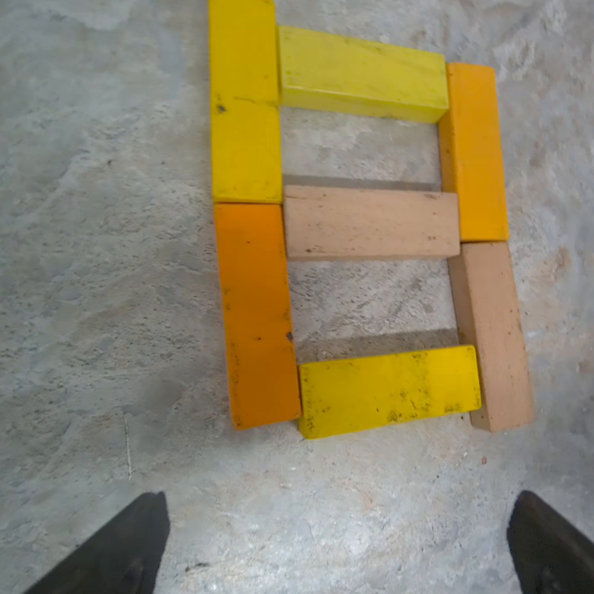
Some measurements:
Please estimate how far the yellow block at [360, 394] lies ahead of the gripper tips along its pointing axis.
Around 61 mm
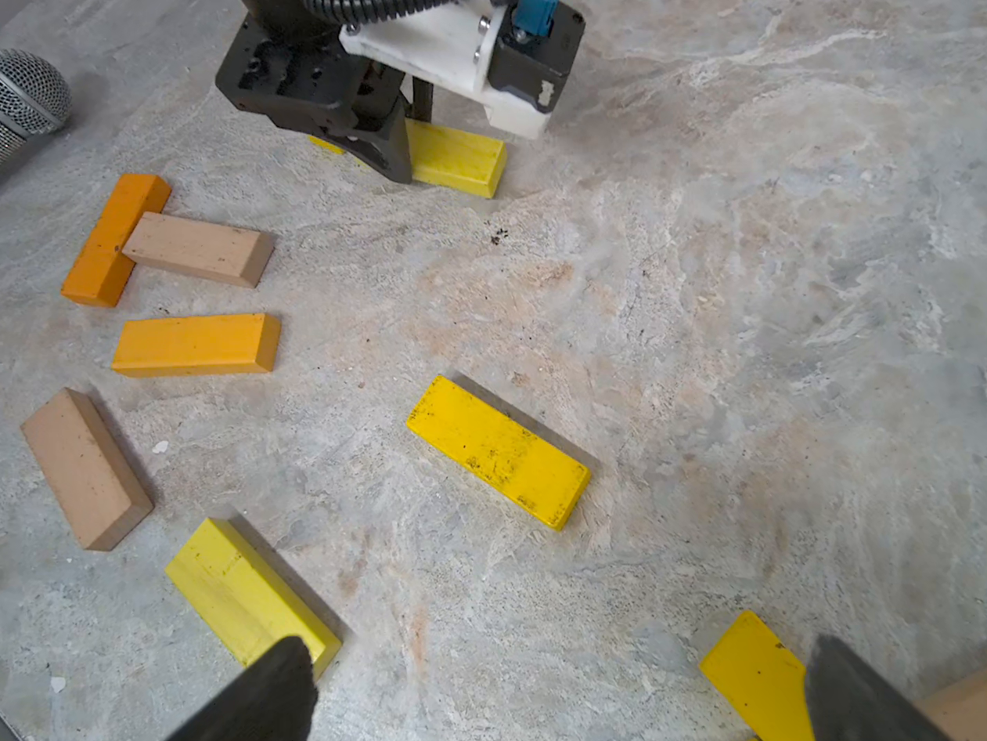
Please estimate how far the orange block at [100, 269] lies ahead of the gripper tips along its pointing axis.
Around 259 mm
